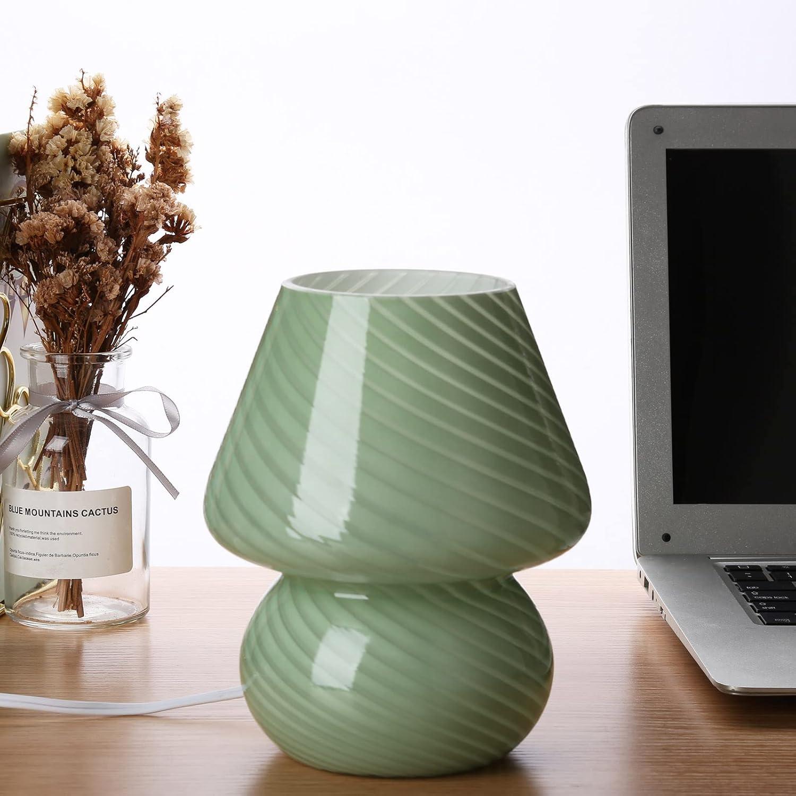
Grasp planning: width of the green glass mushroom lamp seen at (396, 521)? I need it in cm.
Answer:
14.0 cm.
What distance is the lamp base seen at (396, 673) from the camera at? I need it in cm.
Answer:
56.2 cm.
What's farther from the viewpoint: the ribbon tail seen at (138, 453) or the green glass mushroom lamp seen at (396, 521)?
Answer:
The ribbon tail.
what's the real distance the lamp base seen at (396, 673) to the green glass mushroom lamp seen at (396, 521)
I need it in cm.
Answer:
6.0 cm.
